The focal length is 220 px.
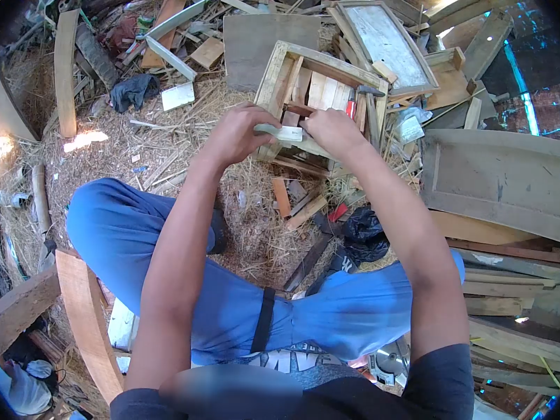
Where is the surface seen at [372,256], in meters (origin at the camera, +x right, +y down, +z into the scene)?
(0.298, 0.150, 0.643)

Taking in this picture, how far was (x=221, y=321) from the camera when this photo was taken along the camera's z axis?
1.130 ft

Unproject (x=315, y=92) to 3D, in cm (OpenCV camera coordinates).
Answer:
(7.9, -26.9, 43.7)

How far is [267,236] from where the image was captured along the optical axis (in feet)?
2.264

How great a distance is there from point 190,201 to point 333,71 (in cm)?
41.4

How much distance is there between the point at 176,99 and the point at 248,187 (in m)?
0.417

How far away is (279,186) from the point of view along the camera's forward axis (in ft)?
2.153

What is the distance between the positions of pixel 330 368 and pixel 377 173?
28.9 centimetres

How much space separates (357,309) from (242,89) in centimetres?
71.4

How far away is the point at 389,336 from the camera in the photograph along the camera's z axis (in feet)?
1.194

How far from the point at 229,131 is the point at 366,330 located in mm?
453

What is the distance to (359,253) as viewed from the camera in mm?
678

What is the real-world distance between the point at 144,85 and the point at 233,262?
0.711m

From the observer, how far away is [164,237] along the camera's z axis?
0.265 m

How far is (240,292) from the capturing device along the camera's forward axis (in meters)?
0.387

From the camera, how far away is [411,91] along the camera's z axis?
1.527 ft

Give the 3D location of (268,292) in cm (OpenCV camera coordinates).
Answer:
(-2.4, 17.5, 43.5)

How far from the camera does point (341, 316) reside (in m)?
0.375
